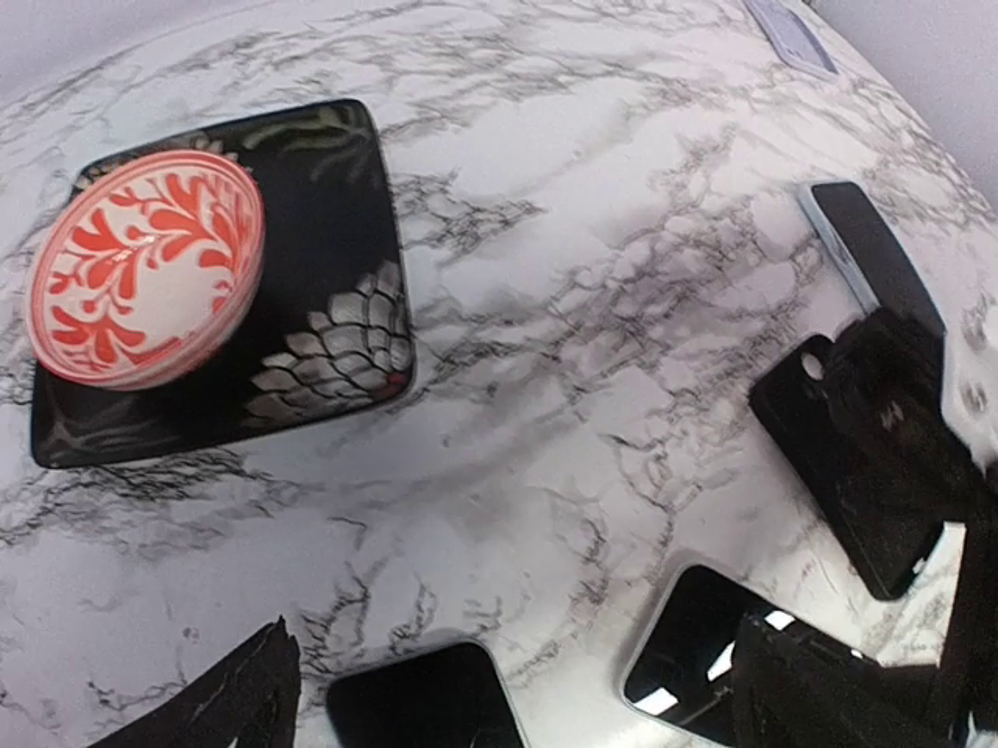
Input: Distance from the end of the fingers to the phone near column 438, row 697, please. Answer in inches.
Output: Close to 4in.
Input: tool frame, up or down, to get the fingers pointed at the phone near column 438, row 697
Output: Move the gripper down.
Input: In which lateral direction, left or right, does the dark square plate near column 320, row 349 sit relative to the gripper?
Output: It's left for the dark square plate near column 320, row 349.
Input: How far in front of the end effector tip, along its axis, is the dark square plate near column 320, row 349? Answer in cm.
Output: The dark square plate near column 320, row 349 is 15cm ahead.
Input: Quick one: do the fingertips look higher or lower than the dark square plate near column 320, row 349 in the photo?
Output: In the photo, the fingertips appear lower than the dark square plate near column 320, row 349.
